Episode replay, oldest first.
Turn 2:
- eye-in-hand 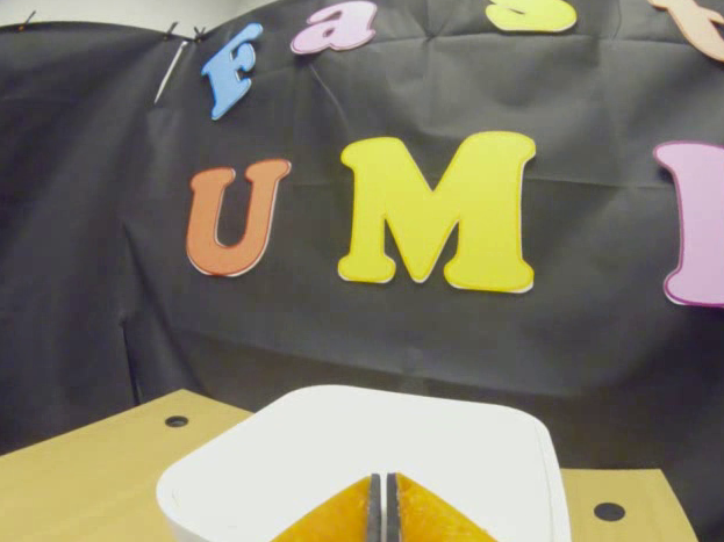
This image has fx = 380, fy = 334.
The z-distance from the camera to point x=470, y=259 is 56.6 cm.
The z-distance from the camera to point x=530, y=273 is 52.0 cm.
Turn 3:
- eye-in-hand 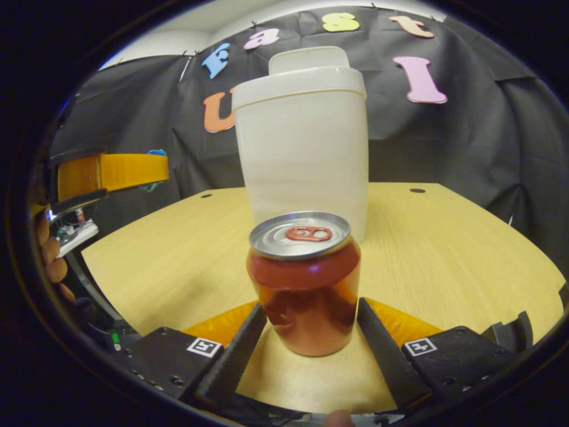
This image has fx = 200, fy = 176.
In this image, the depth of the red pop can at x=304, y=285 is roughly 8.3 cm.
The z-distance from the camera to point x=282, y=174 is 25.6 cm.
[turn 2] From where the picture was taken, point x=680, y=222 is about 38.8 cm away.
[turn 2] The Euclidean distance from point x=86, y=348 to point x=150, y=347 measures 21.6 cm.
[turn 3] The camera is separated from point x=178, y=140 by 96.2 cm.
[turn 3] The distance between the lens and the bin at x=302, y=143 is 23.0 cm.
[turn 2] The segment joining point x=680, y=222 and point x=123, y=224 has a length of 131.3 cm.
